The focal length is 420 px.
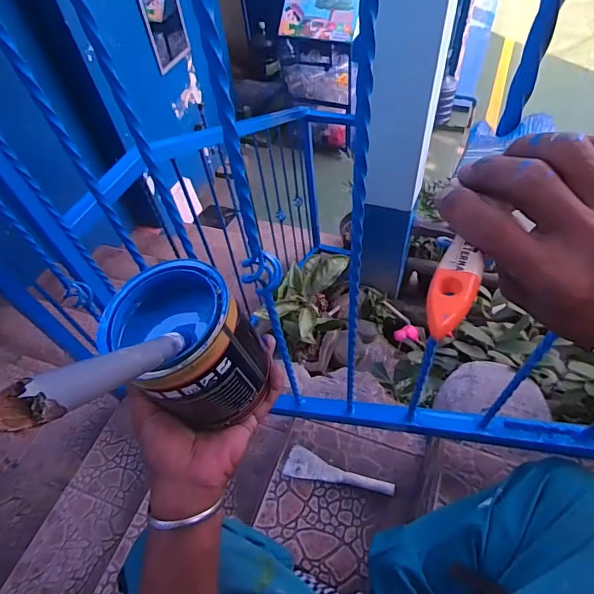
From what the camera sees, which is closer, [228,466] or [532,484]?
[228,466]

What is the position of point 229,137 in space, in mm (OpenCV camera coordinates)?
(-61, -144, 380)

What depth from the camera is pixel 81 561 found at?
1.203m

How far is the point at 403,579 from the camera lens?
2.021 feet

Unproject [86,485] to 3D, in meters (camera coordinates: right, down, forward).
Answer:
(-0.643, 0.579, 1.302)

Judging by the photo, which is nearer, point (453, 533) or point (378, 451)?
point (453, 533)

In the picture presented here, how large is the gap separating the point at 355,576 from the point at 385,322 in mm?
1998

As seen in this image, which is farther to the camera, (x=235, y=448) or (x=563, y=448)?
(x=563, y=448)

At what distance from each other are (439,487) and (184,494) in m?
0.554

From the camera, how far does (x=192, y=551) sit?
1.142 feet

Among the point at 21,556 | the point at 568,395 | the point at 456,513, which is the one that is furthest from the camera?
the point at 21,556

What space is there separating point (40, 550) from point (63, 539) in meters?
0.067

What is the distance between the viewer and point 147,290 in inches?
14.51

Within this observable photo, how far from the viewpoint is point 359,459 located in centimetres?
94.1

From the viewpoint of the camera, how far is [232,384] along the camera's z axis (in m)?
0.361

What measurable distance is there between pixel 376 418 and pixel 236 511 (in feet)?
1.568

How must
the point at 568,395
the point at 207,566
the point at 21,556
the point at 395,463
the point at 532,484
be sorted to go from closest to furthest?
the point at 207,566
the point at 532,484
the point at 395,463
the point at 568,395
the point at 21,556

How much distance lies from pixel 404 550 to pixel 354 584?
22.5 centimetres

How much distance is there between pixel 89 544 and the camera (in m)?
1.223

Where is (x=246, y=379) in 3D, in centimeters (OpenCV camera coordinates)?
(-4.4, 7.3, 37.0)

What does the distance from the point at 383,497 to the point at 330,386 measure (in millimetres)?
278

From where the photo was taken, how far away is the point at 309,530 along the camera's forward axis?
2.859ft

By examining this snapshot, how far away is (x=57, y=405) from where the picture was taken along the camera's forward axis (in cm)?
15.7
